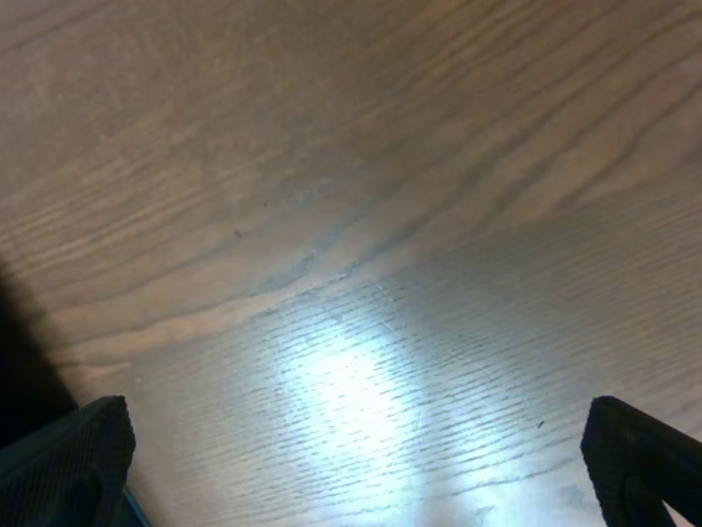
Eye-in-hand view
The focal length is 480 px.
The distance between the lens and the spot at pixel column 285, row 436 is 0.321 m.
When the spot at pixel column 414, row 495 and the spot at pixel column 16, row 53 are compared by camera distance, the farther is the spot at pixel column 414, row 495.
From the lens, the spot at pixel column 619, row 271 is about 0.264 m away.
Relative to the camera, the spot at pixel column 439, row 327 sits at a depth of 0.285 m.
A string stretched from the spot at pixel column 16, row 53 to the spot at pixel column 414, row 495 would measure 0.364 m.
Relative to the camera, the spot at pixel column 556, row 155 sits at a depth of 0.249 m.
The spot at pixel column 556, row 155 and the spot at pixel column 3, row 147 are 0.315 m apart.
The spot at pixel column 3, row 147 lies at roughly 0.279 m from the camera.
